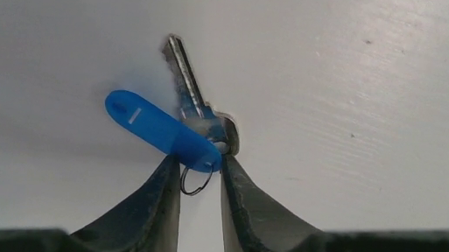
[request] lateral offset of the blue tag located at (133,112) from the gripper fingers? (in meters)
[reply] 0.024m left
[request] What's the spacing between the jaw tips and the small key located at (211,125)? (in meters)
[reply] 0.017m
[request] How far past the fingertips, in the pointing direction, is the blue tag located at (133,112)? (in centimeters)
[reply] 0.7cm
